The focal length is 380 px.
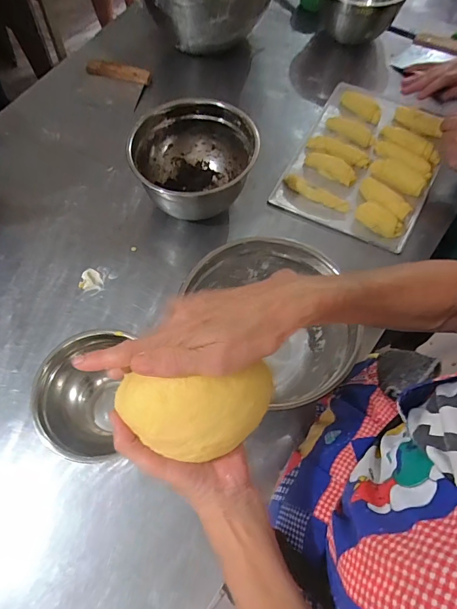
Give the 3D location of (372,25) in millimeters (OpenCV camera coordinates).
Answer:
(274, -542, 834)

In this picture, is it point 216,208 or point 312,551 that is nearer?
point 312,551

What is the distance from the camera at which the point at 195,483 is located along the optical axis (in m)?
0.289

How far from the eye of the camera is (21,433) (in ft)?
1.713

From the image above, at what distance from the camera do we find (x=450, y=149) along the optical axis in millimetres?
663

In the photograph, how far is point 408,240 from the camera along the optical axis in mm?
692

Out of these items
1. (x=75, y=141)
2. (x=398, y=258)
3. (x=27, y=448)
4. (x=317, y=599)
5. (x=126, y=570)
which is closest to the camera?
(x=317, y=599)

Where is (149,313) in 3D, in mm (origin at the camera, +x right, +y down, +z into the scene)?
(-136, 18, 618)

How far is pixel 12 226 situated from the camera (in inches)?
27.36

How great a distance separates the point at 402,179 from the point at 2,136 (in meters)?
0.795

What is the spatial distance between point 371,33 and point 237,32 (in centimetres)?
28.1

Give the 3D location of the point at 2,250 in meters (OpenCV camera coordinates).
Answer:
(-0.416, -0.095, 0.662)

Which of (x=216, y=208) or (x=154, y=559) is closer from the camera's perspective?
(x=154, y=559)

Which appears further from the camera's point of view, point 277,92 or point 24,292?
point 277,92

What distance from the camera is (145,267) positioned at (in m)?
0.649

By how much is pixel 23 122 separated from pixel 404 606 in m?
0.950

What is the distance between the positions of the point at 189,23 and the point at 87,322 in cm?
61.2

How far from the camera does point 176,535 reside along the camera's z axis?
47.8 cm

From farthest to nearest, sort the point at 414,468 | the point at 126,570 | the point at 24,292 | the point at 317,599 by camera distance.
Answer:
the point at 24,292 > the point at 126,570 > the point at 317,599 > the point at 414,468

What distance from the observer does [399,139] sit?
77.6 centimetres

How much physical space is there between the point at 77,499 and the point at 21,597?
129 millimetres

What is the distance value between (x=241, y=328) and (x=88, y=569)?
427 mm

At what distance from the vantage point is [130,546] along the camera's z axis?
46.4 centimetres
